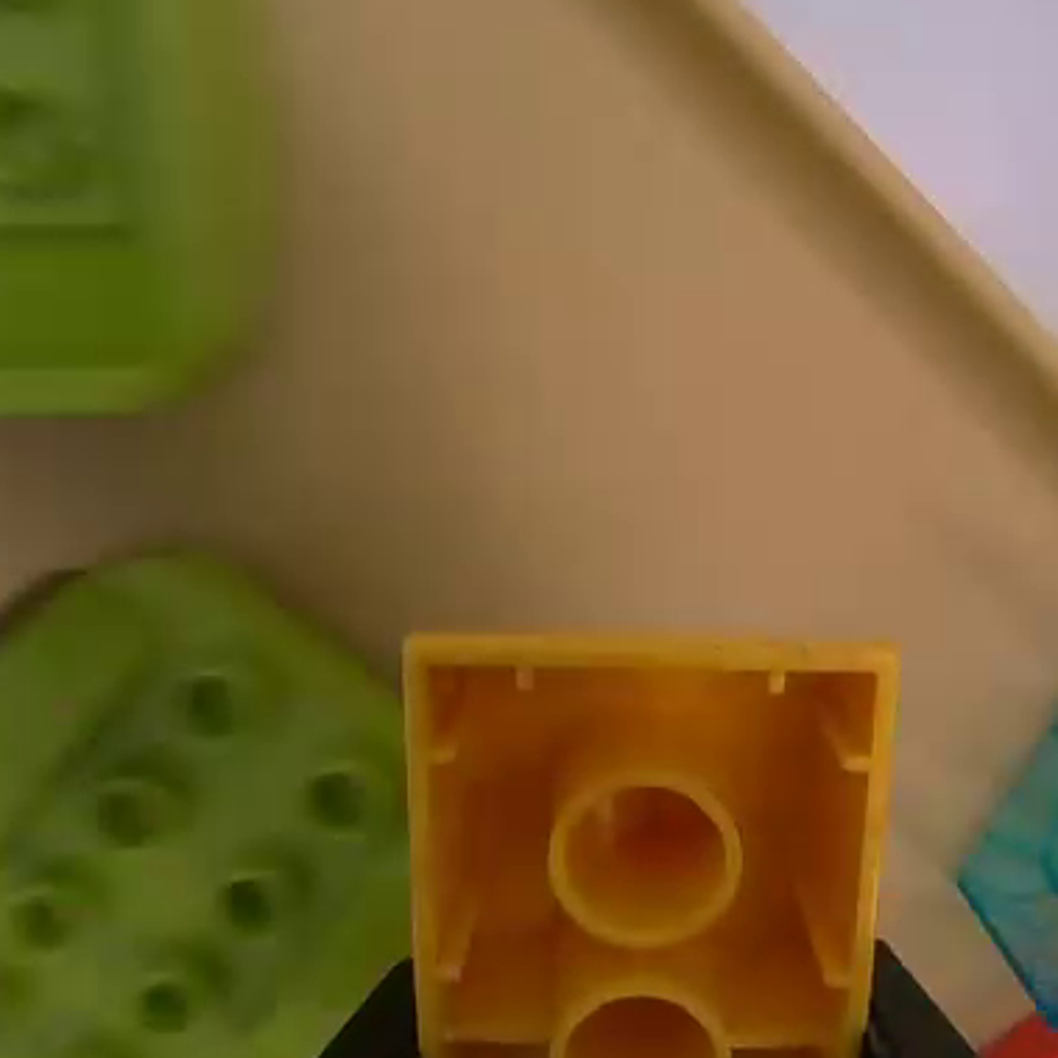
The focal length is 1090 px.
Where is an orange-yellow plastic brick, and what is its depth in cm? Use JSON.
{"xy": [649, 816], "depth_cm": 8.5}
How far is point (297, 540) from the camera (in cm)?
13.0
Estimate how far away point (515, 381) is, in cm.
12.5
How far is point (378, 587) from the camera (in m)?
0.132
